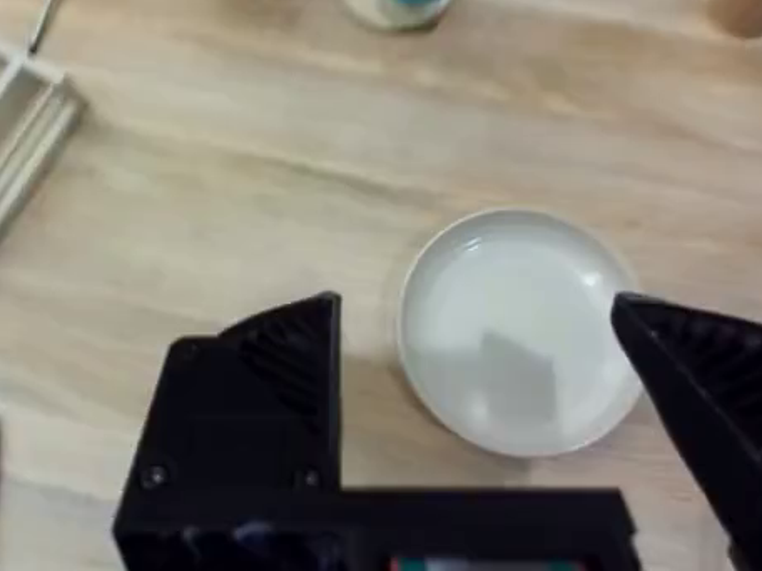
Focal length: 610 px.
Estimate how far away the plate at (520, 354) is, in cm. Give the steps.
Real span ≈ 18.1 cm
Edges: (503, 208), (528, 456)
Span in pixels = √((528 - 503)² + (456 - 208)²) = 249 px
Depth = focal length × real span / span in pixels = 610 × 18.1 / 249 = 44.3 cm
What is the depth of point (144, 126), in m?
0.493
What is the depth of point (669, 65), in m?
0.503
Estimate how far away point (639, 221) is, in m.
0.469
